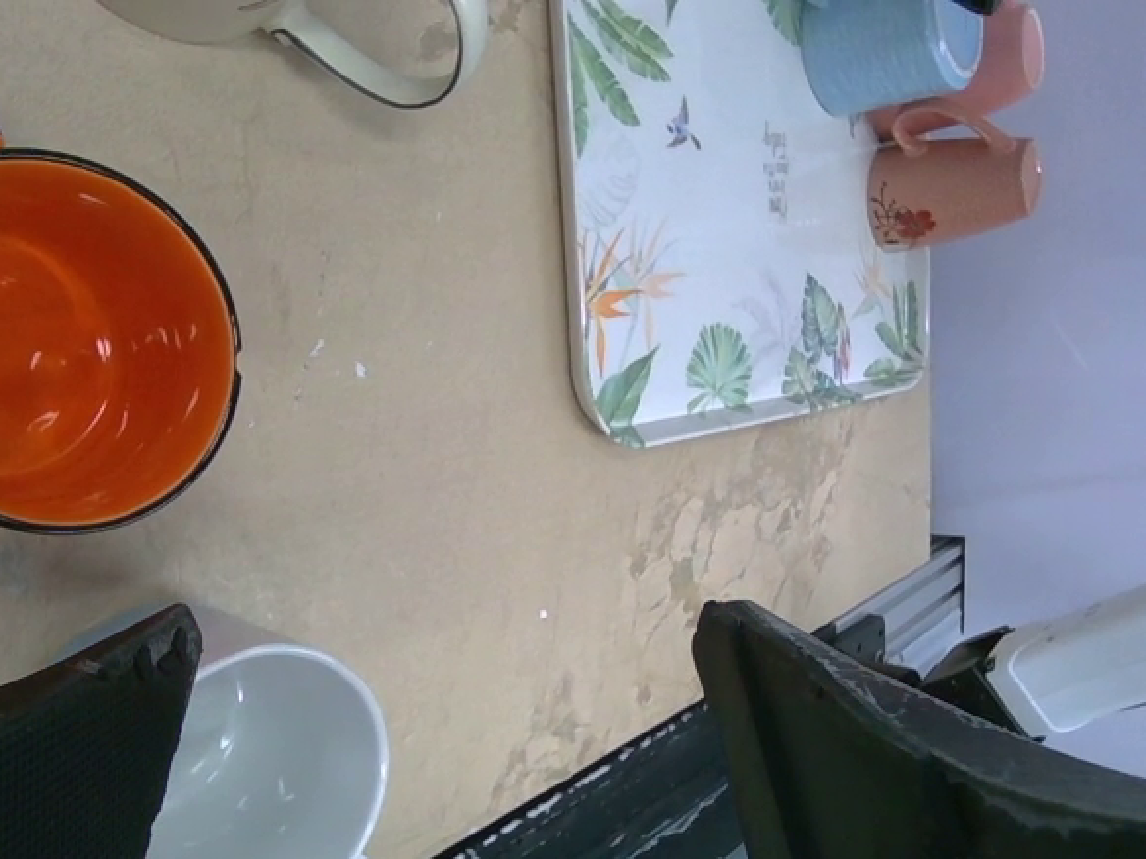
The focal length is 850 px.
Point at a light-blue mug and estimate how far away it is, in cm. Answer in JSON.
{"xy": [891, 50], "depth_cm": 52.7}
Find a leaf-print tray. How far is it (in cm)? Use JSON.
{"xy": [754, 318], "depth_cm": 54.7}
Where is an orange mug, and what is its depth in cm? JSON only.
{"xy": [950, 187], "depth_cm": 61.4}
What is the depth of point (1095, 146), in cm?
69.2
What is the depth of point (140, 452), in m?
0.243
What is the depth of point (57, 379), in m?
0.266
